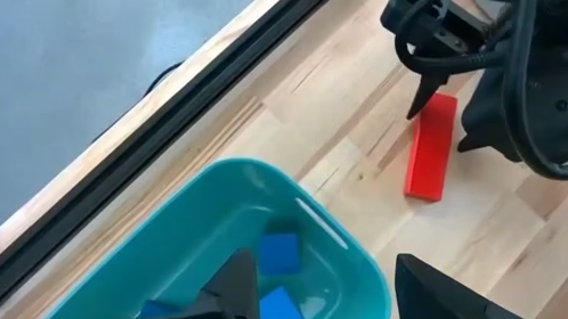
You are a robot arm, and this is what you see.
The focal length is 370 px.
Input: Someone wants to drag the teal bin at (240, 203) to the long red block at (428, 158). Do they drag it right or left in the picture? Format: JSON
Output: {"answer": "right"}
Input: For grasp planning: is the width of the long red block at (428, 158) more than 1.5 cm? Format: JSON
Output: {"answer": true}
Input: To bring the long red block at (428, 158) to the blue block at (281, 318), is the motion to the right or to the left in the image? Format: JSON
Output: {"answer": "left"}
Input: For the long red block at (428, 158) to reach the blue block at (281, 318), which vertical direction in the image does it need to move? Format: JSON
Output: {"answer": "down"}
